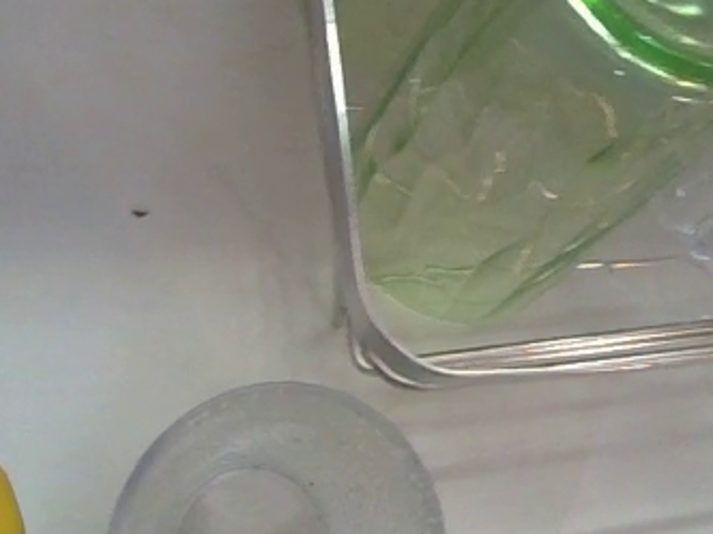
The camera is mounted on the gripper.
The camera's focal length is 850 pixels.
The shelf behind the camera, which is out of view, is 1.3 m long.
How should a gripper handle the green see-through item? Grip it gently and evenly around its sides, since it may be slippery or breakable.
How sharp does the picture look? The picture is somewhat soft and grainy, with little fine detail.
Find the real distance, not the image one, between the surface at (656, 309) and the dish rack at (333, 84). Roughly 17.7 cm in a straight line.
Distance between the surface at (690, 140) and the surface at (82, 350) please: Around 18.8 cm, point to point.
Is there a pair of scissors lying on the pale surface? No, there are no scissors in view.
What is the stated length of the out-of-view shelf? 1.3 m
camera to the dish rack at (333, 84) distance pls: About 19.3 cm from the camera.
